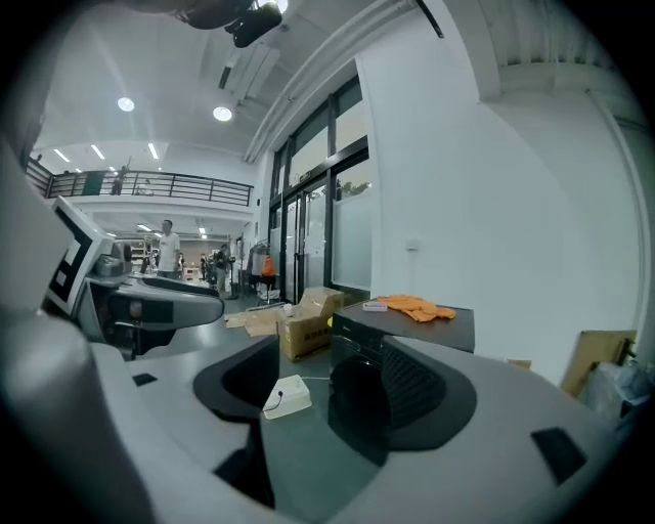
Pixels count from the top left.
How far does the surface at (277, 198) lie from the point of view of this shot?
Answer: 385.7 centimetres.
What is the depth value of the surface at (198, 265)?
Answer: 430.2 centimetres.
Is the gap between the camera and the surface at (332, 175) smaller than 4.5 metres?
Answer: Yes.
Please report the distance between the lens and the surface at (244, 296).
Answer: 407.3 centimetres.
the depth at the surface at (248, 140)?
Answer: 378.2 centimetres.
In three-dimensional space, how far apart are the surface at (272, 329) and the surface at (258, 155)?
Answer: 506.5 centimetres.
